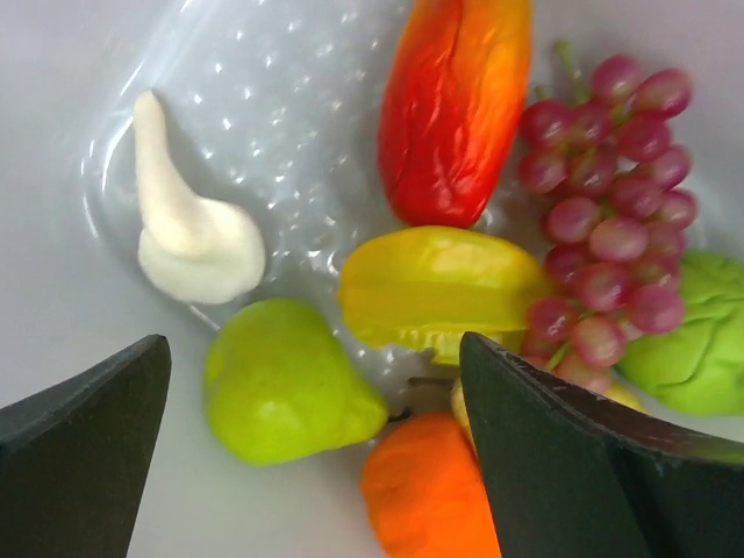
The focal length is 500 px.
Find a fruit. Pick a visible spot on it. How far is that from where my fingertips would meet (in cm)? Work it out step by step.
Where the fingertips would meet: at (313, 343), depth ≈ 14.9 cm
Fruit: at (292, 403), depth ≈ 20.4 cm
Forward = object depth − fingertip depth = 20.4 − 14.9 = 5.5 cm
Right of the fingertips ≈ -0.9 cm
Down from the fingertips ≈ 3.2 cm
Total distance = √(forward² + right² + down²) = √(5.5² + (-0.9)² + 3.2²) = 6.4 cm
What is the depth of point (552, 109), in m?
0.195
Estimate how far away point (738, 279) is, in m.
0.184
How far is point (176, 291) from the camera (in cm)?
25.1
